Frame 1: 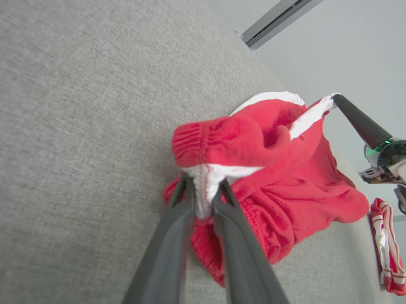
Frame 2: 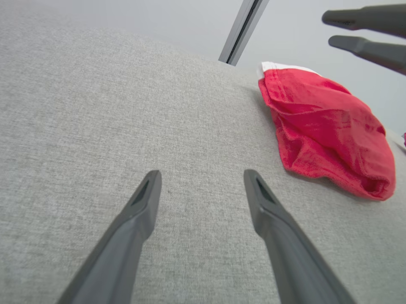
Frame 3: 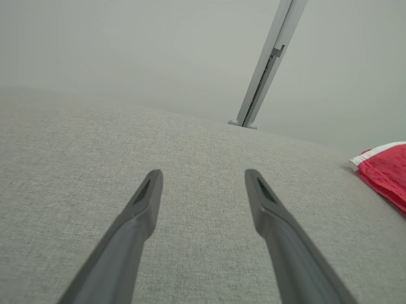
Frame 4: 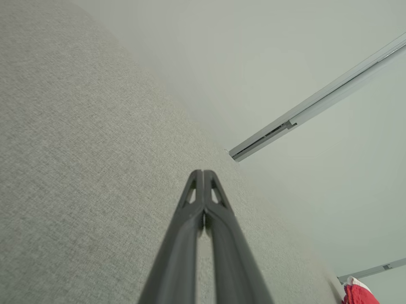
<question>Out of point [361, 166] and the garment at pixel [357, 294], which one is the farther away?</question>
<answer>point [361, 166]</answer>
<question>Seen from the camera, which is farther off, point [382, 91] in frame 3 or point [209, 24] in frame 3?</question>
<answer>point [382, 91] in frame 3</answer>
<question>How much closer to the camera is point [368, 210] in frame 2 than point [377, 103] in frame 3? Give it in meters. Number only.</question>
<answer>0.560</answer>
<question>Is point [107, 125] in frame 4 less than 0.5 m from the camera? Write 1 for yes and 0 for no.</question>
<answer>1</answer>
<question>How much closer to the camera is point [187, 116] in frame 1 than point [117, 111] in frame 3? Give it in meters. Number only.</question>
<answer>0.182</answer>
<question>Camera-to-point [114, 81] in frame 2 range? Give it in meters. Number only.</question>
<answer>0.207</answer>
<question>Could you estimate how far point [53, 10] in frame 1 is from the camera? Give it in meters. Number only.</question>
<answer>0.114</answer>
